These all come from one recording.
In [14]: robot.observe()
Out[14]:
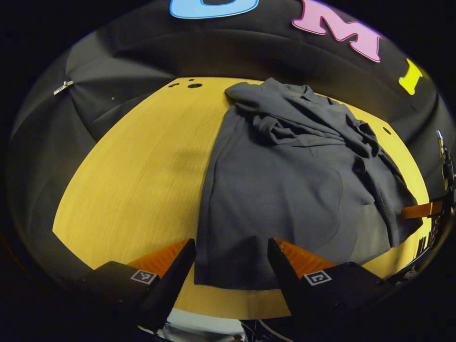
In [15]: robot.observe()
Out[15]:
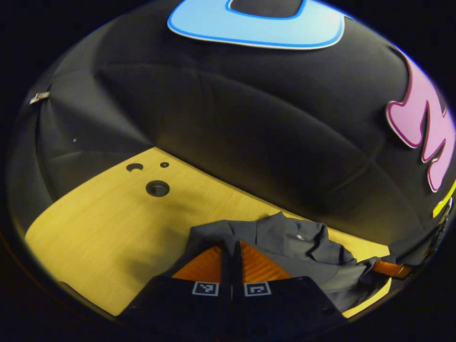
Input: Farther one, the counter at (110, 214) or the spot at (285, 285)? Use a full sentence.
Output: For the counter at (110, 214) versus the spot at (285, 285), the deeper object is the counter at (110, 214).
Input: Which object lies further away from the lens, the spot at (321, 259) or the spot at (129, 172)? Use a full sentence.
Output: Out of the spot at (321, 259) and the spot at (129, 172), the one further from the camera is the spot at (129, 172).
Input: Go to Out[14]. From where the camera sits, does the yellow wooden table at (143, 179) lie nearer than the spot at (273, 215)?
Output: No
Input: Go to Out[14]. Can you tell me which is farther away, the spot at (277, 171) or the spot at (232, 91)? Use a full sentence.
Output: Between the spot at (277, 171) and the spot at (232, 91), the object deeper in the scene is the spot at (232, 91).
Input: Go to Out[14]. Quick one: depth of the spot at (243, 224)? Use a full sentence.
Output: Along the camera's viewing axis, the spot at (243, 224) is 162 mm out.
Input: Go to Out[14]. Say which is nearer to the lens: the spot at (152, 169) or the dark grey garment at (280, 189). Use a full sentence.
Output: In the comparison between the spot at (152, 169) and the dark grey garment at (280, 189), the closer to the camera is the dark grey garment at (280, 189).
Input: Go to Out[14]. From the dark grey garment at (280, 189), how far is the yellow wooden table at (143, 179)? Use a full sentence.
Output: The real-world distance between the dark grey garment at (280, 189) and the yellow wooden table at (143, 179) is approximately 204 mm.
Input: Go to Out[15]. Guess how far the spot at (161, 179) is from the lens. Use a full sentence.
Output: The distance from the camera to the spot at (161, 179) comes out to 344 mm.
